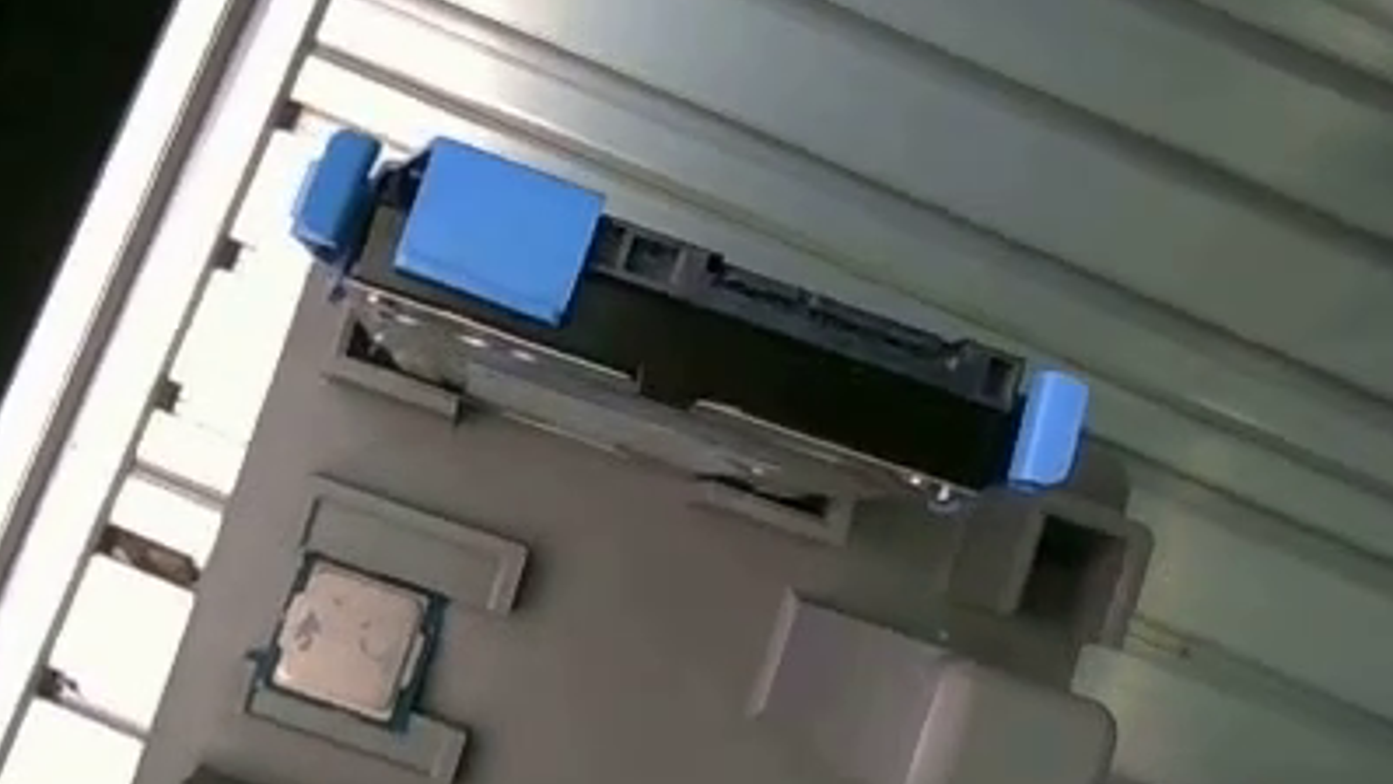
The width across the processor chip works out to 4 centimeters.
